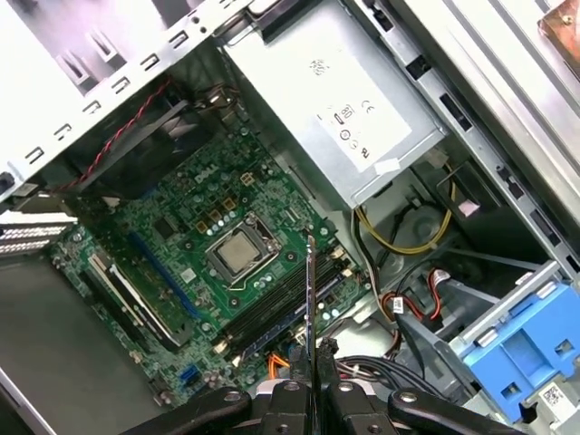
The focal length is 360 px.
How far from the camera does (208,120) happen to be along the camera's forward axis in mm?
312

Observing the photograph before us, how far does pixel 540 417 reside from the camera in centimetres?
22.8

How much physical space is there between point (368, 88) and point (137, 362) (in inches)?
13.22

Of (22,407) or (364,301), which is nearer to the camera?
(22,407)

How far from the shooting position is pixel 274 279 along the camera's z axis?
371 millimetres

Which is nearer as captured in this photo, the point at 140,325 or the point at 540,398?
the point at 540,398

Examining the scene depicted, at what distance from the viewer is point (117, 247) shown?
0.317m

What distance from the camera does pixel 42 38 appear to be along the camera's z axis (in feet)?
1.218

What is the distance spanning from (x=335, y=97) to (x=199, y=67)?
0.308 ft

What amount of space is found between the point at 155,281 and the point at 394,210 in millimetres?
251

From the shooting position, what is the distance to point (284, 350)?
1.141 feet

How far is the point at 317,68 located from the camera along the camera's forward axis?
22.8 cm

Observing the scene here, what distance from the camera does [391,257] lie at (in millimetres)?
383

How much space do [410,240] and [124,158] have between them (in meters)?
0.286

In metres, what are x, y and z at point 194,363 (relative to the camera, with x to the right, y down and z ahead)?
(-0.097, 0.146, 0.369)

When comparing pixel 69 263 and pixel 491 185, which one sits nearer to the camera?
pixel 491 185

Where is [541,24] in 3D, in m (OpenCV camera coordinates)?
(0.270, -0.212, 0.380)

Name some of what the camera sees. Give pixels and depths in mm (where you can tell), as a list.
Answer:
- processor socket (237,255): 365 mm
- stick (311,299)
